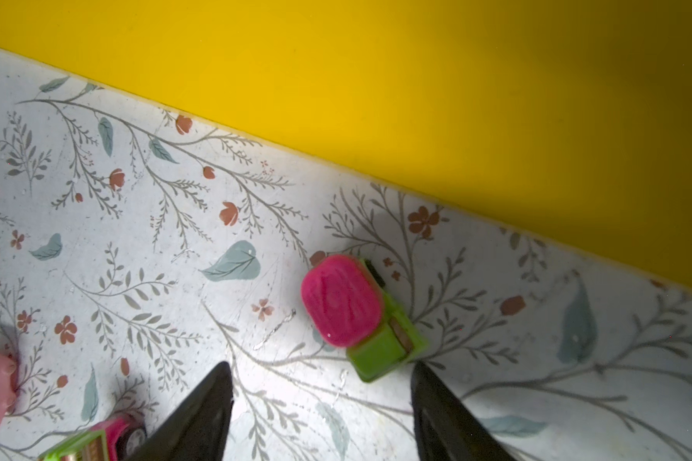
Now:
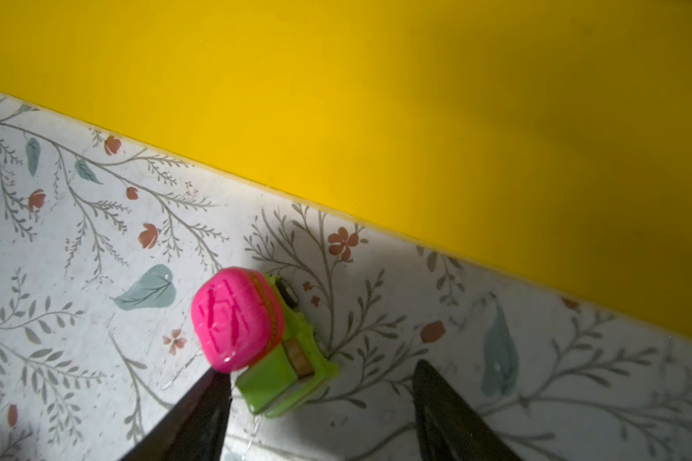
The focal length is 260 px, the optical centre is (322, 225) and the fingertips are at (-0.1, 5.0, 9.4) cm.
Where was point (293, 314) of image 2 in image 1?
[384, 294]
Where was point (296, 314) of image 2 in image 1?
[387, 293]
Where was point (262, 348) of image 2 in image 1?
[374, 328]
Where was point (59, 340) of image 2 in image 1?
[156, 306]
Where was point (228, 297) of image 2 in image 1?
[340, 286]
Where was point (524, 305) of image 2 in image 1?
[607, 282]
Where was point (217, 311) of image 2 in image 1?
[330, 296]
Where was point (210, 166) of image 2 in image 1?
[285, 147]
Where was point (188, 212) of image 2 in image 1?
[266, 191]
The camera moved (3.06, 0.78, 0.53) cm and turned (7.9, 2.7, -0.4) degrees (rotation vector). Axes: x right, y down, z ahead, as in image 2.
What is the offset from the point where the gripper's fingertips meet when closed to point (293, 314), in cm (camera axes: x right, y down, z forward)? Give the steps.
Match in image 1: (384, 294)
Lens distortion: small
Corrected for the turn = (384, 294) rotated by (-7.9, -2.7, 0.4) degrees = (373, 334)
Shift in x = 373 - 293 = 80 px
Pixels from centre = 373 - 322 = 51 px
Depth = (focal length * move right - pixels from centre * move ahead) / shift = (260 * 3.06 - 51 * 0.53) / 80 = (795.6 - 27.03) / 80 = 768.57 / 80 = 9.6 cm
Right of the camera: about -1.1 cm
Down from the camera: about 3.1 cm
Offset = (right, down, depth) - fingertips = (-1.1, 3.1, 9.6) - (-0.1, 5.0, 9.4) = (-1.0, -1.9, 0.2) cm
Between the fingers? maybe
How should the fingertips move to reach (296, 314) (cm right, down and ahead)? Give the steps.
Match in image 1: (387, 293)
Lens distortion: small
Corrected for the turn = (387, 293) rotated by (-7.9, -2.7, 0.4) degrees = (376, 332)
Shift in x = 376 - 296 = 80 px
Pixels from centre = 376 - 322 = 54 px
Depth = (focal length * move right - pixels from centre * move ahead) / shift = (260 * 3.06 - 54 * 0.53) / 80 = (795.6 - 28.62) / 80 = 766.98 / 80 = 9.6 cm
Right of the camera: about -0.9 cm
Down from the camera: about 3.1 cm
Offset = (right, down, depth) - fingertips = (-0.9, 3.1, 9.6) - (-0.1, 5.0, 9.4) = (-0.8, -1.9, 0.2) cm
Between the fingers? maybe
